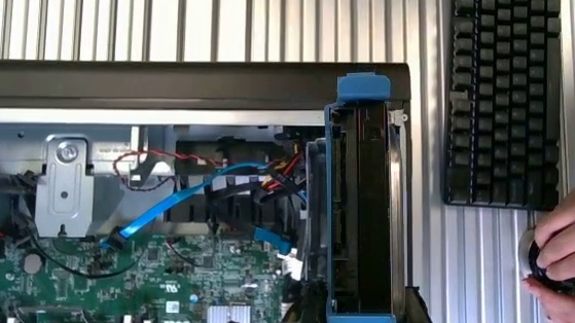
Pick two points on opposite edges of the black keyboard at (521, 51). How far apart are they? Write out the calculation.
Real span ~ 11.8 cm
Edges: (453, 50), (560, 52)
Apparent span = sqrt((560 - 453)**2 + (52 - 50)**2) = 107 px
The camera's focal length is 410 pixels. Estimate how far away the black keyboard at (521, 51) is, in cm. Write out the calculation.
Depth = focal length * real span / apparent span = 410 * 11.8 / 107 = 45.2 cm
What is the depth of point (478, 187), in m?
0.427
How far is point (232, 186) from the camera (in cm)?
32.6
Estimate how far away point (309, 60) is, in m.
0.470
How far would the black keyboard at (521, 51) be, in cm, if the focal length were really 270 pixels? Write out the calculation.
Depth = focal length * real span / apparent span = 270 * 11.8 / 107 = 29.8 cm
